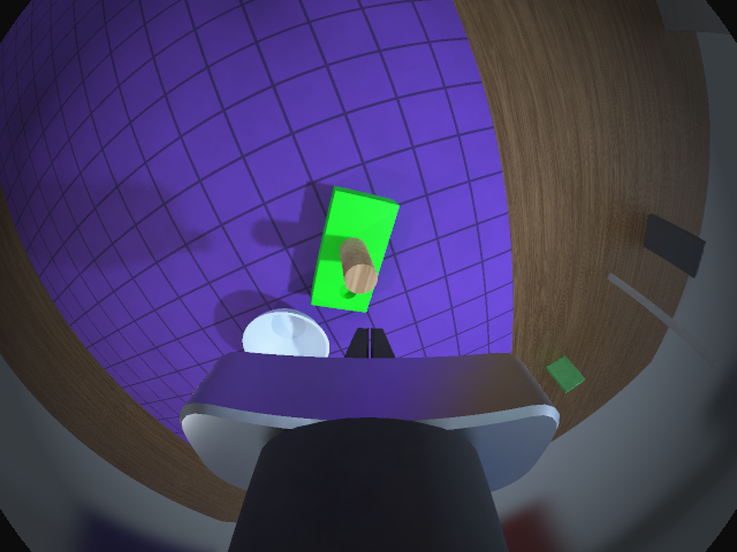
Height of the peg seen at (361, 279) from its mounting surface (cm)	6 centimeters
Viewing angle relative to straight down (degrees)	29°
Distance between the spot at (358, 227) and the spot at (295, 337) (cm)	16 centimeters
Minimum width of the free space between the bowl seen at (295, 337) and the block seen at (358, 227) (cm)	1 centimeter
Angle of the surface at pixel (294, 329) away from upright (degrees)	90°
